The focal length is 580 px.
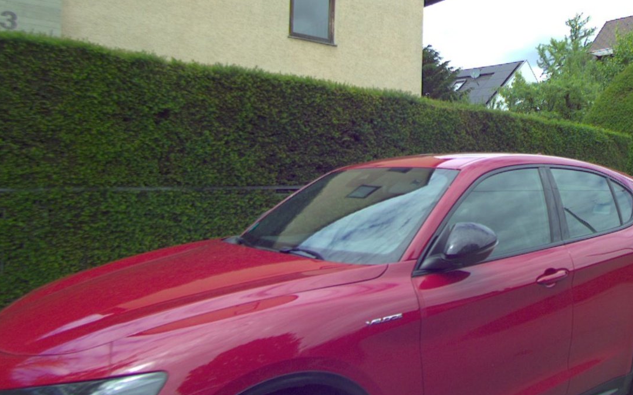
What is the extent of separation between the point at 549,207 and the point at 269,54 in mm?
10655

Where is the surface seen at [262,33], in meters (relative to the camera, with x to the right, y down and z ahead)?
(-1.16, -3.49, 12.96)

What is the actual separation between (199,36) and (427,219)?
9591mm

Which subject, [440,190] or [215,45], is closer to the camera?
[440,190]

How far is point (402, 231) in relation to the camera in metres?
4.21

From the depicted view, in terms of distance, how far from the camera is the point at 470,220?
3771mm

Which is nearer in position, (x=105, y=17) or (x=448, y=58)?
(x=105, y=17)

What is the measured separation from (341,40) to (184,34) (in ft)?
12.2

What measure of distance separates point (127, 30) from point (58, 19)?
1.34m

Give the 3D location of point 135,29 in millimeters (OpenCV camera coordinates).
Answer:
(-3436, -3139, 11729)

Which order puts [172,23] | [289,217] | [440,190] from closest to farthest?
[440,190], [289,217], [172,23]

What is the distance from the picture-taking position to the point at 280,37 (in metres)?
13.1

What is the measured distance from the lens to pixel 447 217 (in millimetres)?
3777

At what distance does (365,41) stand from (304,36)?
5.54 ft

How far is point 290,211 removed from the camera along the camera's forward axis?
150 inches

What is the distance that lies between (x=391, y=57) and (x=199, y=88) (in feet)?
31.7

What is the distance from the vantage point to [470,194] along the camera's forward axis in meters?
2.77

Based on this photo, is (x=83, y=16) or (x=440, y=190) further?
(x=83, y=16)

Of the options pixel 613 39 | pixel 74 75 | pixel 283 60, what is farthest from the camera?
pixel 613 39

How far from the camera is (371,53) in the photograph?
14337 millimetres

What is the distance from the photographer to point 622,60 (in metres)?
15.1

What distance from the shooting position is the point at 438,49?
32456mm

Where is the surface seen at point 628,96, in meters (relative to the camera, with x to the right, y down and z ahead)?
(6.76, -2.09, 11.76)
